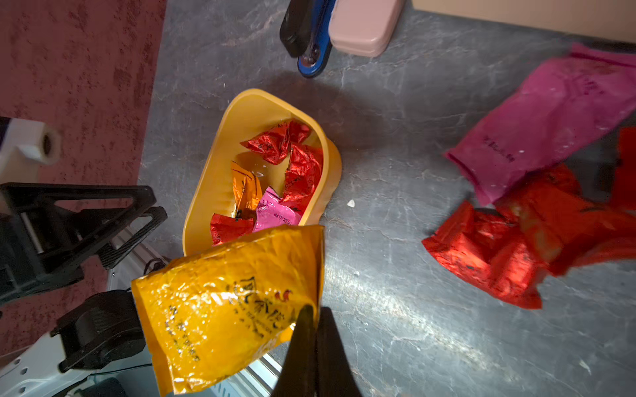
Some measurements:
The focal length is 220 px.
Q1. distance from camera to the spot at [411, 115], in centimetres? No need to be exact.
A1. 23 cm

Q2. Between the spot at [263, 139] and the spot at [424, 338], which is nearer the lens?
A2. the spot at [424, 338]

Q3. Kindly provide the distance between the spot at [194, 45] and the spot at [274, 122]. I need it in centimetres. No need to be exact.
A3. 26 cm

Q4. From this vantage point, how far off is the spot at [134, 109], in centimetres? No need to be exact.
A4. 53 cm

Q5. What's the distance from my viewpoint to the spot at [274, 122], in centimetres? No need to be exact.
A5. 32 cm

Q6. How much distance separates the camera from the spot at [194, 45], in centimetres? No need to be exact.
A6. 42 cm

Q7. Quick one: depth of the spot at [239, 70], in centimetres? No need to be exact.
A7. 36 cm

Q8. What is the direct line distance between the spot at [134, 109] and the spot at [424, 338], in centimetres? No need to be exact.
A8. 70 cm

